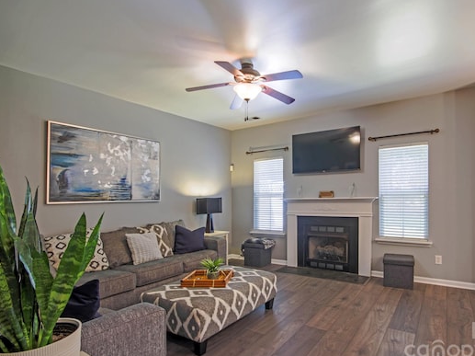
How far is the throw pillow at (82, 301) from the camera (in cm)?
145.1
